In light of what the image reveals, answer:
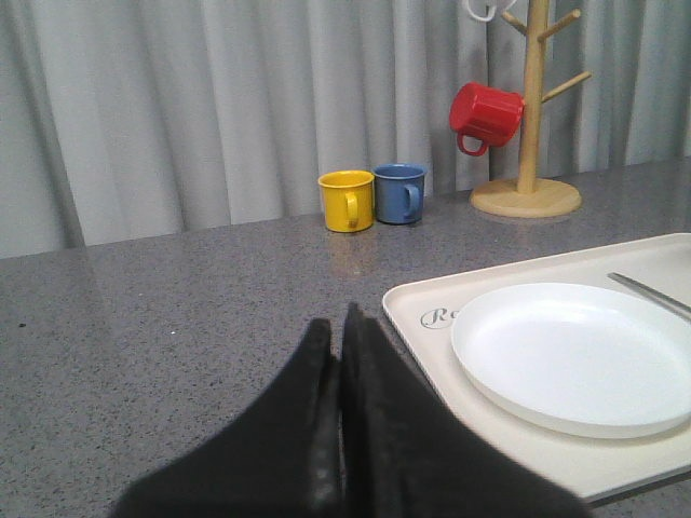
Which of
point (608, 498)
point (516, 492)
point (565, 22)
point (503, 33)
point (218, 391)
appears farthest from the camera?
point (503, 33)

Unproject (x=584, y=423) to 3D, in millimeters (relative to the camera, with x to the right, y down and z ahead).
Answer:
(148, 117, 332)

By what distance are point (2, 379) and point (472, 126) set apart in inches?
22.97

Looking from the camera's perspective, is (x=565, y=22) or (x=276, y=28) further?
(x=276, y=28)

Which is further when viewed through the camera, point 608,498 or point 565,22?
point 565,22

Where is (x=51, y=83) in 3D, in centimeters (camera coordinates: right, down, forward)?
(-36.8, -18.9, 66.5)

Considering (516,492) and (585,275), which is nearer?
(516,492)

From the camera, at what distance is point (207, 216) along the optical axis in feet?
2.594

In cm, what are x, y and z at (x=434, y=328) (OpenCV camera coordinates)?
(8.0, 8.5, 47.9)

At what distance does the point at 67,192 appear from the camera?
0.737m

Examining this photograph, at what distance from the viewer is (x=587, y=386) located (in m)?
0.385

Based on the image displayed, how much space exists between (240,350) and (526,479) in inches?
17.11

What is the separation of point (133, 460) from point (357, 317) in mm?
310

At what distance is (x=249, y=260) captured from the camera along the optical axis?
0.661 m

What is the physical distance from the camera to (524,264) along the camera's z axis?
1.848 feet

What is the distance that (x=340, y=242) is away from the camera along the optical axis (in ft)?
2.281

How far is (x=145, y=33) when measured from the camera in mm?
685

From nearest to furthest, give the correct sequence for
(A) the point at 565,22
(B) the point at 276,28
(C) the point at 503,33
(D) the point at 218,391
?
1. (D) the point at 218,391
2. (A) the point at 565,22
3. (B) the point at 276,28
4. (C) the point at 503,33

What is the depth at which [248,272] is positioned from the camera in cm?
62.7

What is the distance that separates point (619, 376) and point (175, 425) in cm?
32.7

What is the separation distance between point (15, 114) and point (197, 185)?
0.777 ft

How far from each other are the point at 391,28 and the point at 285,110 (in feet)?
0.621

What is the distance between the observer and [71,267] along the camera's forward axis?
68.5 cm
